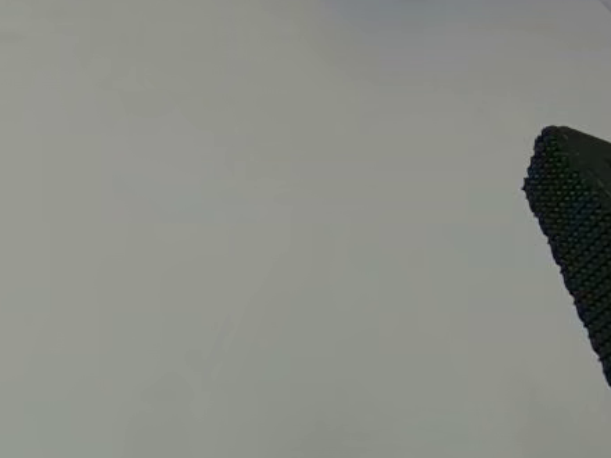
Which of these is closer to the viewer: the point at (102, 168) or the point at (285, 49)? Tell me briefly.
The point at (102, 168), it seems.
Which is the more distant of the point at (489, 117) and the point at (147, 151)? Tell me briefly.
Looks like the point at (489, 117).
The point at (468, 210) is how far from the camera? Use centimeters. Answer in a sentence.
The camera is 35.9 cm from the point at (468, 210).
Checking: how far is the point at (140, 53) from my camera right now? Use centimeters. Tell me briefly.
41.7 cm, roughly.
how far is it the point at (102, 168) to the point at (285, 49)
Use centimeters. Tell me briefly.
Close to 13.0 cm.
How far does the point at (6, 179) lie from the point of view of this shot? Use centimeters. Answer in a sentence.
It's 33.0 cm away.
